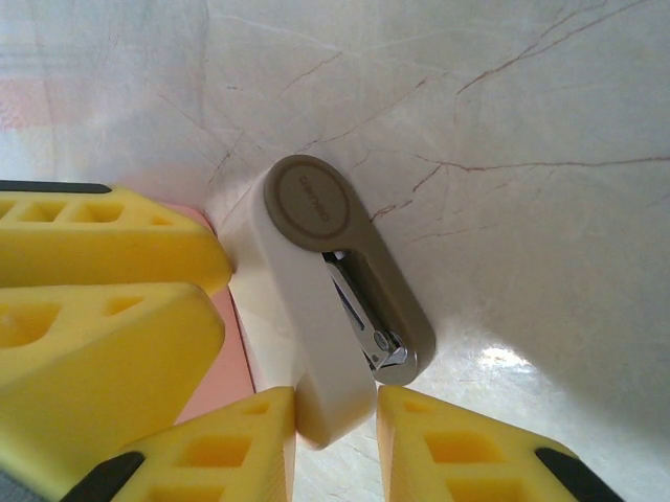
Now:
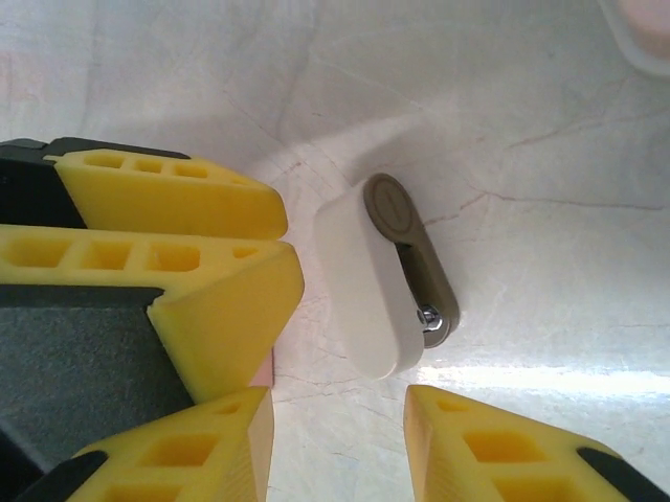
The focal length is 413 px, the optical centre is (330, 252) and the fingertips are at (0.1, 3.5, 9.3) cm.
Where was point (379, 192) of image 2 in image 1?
[287, 185]
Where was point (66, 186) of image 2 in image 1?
out of view
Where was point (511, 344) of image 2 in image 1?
[509, 381]
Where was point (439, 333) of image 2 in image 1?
[407, 367]
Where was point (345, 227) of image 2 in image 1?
[245, 240]
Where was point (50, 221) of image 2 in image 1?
out of view
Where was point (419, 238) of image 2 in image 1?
[362, 241]
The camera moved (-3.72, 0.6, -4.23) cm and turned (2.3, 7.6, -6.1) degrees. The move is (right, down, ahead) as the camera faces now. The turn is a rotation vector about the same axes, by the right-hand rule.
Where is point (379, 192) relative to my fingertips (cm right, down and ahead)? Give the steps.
Match in image 1: (287, 185)
Lens distortion: small
Corrected for the turn = (287, 185) rotated by (-2.3, -7.6, 6.1) degrees = (238, 193)
Shift in x = 238 - 379 = -141 px
Pixels from centre = 238 - 330 = -92 px
Depth = (focal length * move right - pixels from centre * move ahead) / shift = (413 * (-3.72) - (-92) * (-4.23)) / (-141) = (-1536.36 - 389.16) / (-141) = -1925.52 / (-141) = 13.7 cm
Right of the camera = (x - centre x) * depth / focal length = (379 - 330) * 13.7 / 413 = 1.6 cm
Down from the camera = (y - centre y) * depth / focal length = (192 - 252) * 13.7 / 413 = -2.0 cm
From the fingertips = (right, down, depth) - fingertips = (1.6, -2.0, 13.7) - (0.1, 3.5, 9.3) = (1.5, -5.5, 4.4) cm
Between the fingers? no
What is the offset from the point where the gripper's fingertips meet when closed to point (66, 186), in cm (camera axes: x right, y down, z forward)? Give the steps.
Match in image 1: out of view, so can't triangulate
Depth by eye ≈ 10.9 cm
Right of the camera = (x - centre x) * depth / focal length = (66 - 330) * 10.9 / 413 = -7.0 cm
Down from the camera = (y - centre y) * depth / focal length = (186 - 252) * 10.9 / 413 = -1.7 cm
From the fingertips = (right, down, depth) - fingertips = (-7.0, -1.7, 10.9) - (0.1, 3.5, 9.3) = (-7.1, -5.2, 1.6) cm
Between the fingers? no
